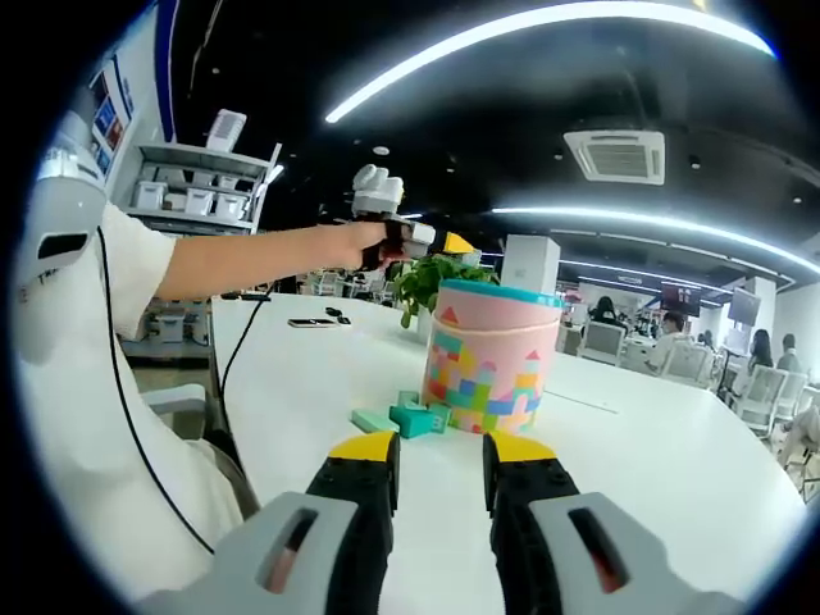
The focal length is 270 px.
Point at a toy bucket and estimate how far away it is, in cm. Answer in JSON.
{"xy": [486, 373], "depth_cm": 33.8}
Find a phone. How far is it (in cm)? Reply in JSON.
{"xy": [314, 322], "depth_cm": 87.3}
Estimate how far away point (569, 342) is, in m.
2.874
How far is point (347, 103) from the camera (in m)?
1.910
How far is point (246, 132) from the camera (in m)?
2.450
